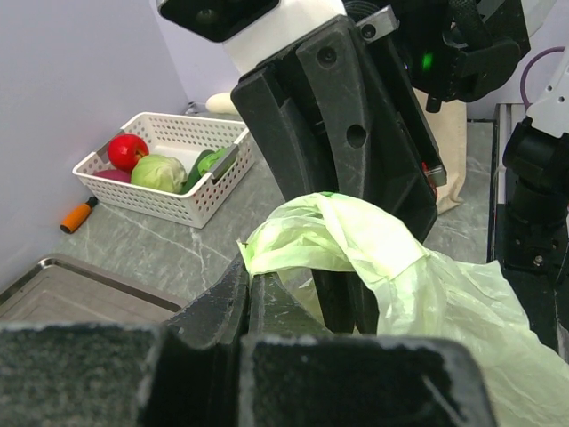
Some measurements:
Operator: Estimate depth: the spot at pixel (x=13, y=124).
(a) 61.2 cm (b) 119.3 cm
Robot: a
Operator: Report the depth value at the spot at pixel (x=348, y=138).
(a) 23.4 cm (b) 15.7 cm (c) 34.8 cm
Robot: b
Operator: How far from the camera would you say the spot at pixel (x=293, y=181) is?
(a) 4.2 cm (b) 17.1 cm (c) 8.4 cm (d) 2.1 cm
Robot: b
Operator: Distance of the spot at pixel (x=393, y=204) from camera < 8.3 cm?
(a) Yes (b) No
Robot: b
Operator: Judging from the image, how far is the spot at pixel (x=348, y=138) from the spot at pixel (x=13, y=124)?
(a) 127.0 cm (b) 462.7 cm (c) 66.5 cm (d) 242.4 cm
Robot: c
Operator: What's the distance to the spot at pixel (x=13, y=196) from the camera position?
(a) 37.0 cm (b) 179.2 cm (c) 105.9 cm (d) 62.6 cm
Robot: d
